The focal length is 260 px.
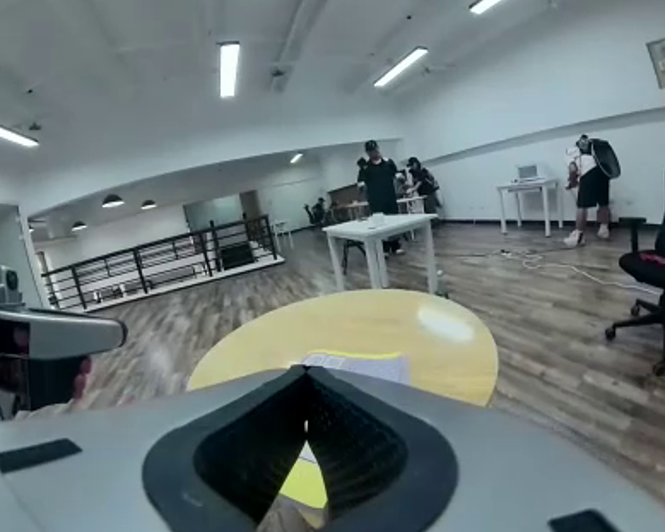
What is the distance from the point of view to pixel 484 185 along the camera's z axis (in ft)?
14.477

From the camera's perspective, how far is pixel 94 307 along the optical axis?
3883 mm

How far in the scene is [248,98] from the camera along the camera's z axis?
4.136 meters

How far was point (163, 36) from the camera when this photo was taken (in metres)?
2.195

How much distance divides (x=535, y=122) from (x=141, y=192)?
7810 millimetres

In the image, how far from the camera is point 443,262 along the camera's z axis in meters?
3.148

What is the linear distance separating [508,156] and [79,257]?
30.853 ft

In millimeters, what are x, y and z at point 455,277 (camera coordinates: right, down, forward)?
(1276, 135, 2587)

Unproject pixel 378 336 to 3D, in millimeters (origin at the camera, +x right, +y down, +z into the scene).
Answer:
(96, 145, 530)

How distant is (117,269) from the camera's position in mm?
4194

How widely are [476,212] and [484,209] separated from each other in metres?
0.217

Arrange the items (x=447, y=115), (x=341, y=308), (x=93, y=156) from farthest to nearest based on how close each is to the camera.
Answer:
(x=447, y=115)
(x=93, y=156)
(x=341, y=308)

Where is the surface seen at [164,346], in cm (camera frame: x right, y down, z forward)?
(-162.8, 82.4, 220.6)

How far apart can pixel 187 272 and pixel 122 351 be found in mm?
2876

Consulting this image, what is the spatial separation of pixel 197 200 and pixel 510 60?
6640 mm

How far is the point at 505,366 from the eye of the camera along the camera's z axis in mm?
1247

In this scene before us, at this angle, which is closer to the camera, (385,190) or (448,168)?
(385,190)

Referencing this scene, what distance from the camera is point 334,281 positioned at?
10.851ft

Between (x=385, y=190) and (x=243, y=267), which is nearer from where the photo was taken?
(x=385, y=190)

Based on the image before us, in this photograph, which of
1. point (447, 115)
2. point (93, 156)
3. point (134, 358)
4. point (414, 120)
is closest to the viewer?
point (134, 358)

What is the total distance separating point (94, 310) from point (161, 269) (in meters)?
1.561

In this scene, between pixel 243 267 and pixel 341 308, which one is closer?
pixel 341 308

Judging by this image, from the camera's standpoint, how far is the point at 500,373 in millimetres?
1217
